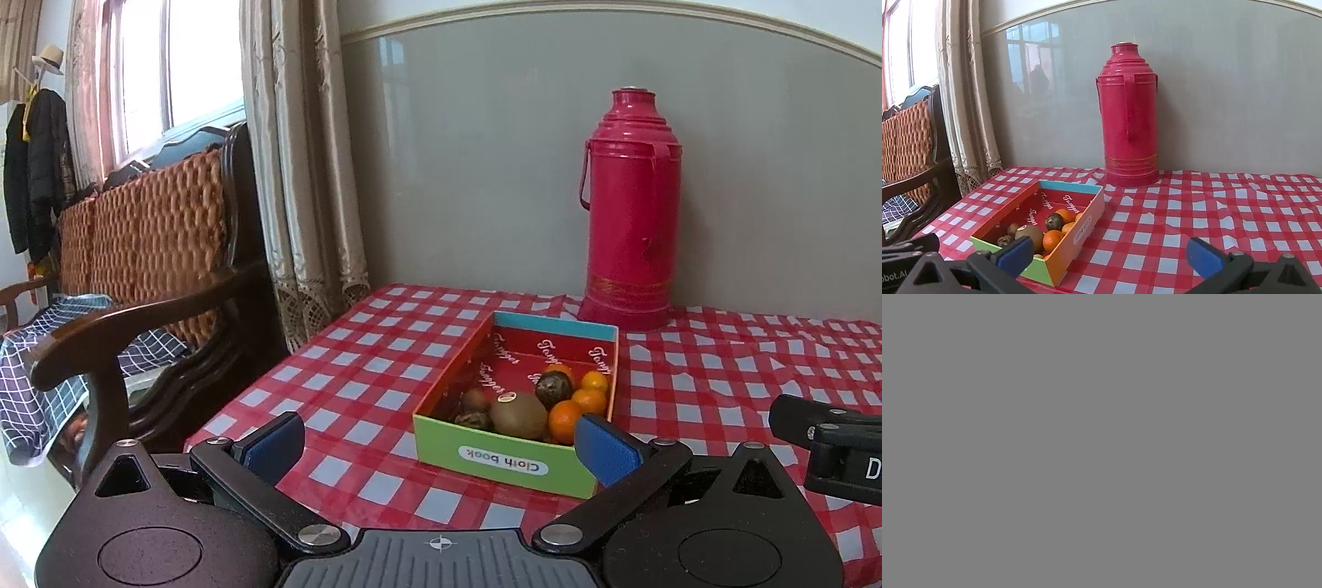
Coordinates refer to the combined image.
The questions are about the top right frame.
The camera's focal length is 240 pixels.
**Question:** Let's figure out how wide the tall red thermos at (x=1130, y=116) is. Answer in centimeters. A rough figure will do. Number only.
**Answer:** 14

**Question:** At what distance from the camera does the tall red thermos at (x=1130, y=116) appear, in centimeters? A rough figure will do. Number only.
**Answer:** 52

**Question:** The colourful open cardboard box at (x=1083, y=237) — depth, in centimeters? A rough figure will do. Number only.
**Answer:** 42

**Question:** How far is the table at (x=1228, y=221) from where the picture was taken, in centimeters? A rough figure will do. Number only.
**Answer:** 44

